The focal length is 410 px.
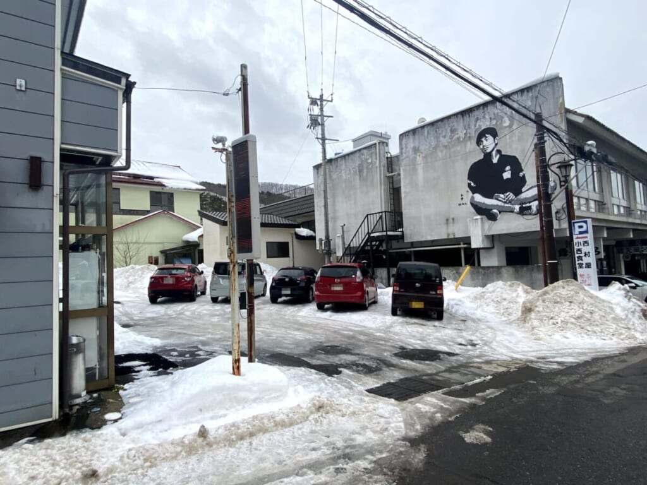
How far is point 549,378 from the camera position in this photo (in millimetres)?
6395

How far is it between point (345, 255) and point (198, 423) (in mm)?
19850

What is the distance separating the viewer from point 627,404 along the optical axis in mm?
5152

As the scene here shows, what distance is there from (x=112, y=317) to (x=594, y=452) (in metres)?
5.84

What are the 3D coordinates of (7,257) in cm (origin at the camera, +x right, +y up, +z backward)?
(-328, -16, -424)

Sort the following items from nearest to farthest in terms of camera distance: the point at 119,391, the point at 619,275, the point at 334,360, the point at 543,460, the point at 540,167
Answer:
the point at 543,460 < the point at 119,391 < the point at 334,360 < the point at 540,167 < the point at 619,275

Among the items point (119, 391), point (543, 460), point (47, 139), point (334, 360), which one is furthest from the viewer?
point (334, 360)

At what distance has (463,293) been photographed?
15938 mm

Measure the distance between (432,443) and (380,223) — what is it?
18821mm

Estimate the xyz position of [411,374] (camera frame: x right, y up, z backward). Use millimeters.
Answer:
(1448, -2179, -6750)

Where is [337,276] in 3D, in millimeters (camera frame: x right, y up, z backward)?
(454, -1129, -13625)

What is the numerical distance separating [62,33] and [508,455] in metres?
8.73

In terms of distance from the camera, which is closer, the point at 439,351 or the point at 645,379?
the point at 645,379

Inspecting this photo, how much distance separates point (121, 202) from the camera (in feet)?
108

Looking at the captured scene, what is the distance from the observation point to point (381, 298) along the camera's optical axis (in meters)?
16.3

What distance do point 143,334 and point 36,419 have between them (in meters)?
6.11

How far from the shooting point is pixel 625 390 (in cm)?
576

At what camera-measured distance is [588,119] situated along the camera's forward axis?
15.7 m

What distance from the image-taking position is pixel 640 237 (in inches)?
958

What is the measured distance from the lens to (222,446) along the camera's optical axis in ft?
13.1

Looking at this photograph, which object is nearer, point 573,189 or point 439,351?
point 439,351

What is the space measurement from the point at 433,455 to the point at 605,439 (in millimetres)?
1839
